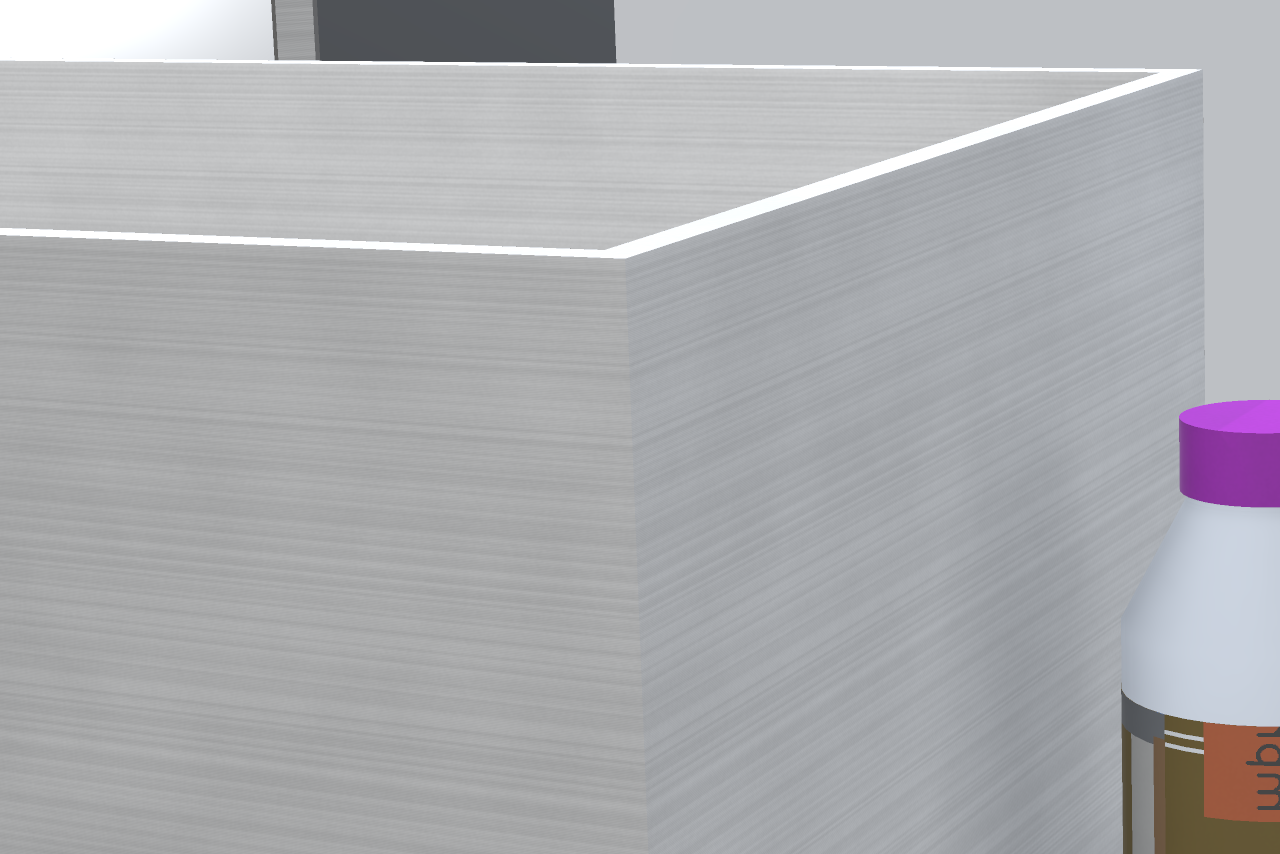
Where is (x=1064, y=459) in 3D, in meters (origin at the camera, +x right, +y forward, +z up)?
(0.080, 0.657, -0.006)

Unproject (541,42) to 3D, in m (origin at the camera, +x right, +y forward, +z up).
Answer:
(-0.059, 2.113, 0.232)

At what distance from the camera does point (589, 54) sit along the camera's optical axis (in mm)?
2118

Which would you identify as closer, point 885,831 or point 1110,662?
point 885,831

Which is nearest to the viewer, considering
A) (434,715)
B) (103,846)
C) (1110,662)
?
(434,715)

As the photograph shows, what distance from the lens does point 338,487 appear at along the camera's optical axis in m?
0.521

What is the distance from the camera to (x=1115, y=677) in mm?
690

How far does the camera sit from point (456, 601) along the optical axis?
515 millimetres

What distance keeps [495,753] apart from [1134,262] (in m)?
0.222

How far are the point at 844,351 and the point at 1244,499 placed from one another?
3.34 inches

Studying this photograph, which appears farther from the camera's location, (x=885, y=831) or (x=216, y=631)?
(x=885, y=831)

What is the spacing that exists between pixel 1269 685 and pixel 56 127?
0.369 metres

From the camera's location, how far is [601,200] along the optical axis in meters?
0.779

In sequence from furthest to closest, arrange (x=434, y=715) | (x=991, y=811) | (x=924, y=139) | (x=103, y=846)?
(x=924, y=139)
(x=991, y=811)
(x=103, y=846)
(x=434, y=715)

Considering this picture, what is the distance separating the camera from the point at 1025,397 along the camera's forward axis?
0.636 metres

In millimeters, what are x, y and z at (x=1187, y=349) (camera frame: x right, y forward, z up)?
(112, 719, 16)

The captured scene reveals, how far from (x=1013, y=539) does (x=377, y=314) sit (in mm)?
167

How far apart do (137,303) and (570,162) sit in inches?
10.26

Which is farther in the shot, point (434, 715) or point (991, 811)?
point (991, 811)

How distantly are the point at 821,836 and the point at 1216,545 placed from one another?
9.3 cm

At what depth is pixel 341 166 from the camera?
31.83 inches

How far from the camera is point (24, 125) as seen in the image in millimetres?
847

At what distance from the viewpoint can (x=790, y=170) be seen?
75.7 centimetres
